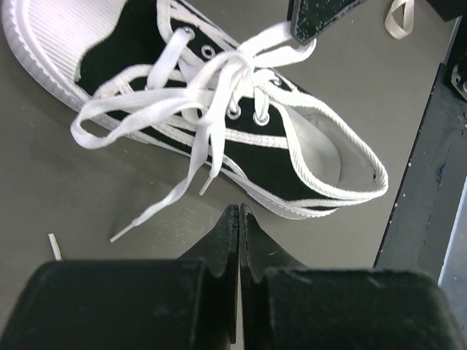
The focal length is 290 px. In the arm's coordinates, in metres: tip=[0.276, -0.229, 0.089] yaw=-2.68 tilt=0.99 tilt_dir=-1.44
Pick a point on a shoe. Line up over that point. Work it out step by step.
Shoe: at (147, 68)
Going straight down, the gripper lands at: (196, 204)
Error right in the image ≈ -0.044 m
Error up in the image ≈ 0.077 m
Image right, in the arm's axes = (cos(yaw), sin(yaw)) = (cos(-2.68), sin(-2.68)) = (-0.895, -0.445)
Image up, in the arm's axes = (-sin(yaw), cos(yaw)) = (0.445, -0.895)
Move = error right · image right + error up · image up = -0.044 · (-0.895, -0.445) + 0.077 · (0.445, -0.895) = (0.074, -0.049) m
Target = tip + move = (0.276, -0.229) + (0.074, -0.049) = (0.350, -0.278) m
Length of the move = √(0.074² + (-0.049)²) = 0.089 m
Lined up before the move (within 0.02 m)? 0.089 ≥ 0.02, so no
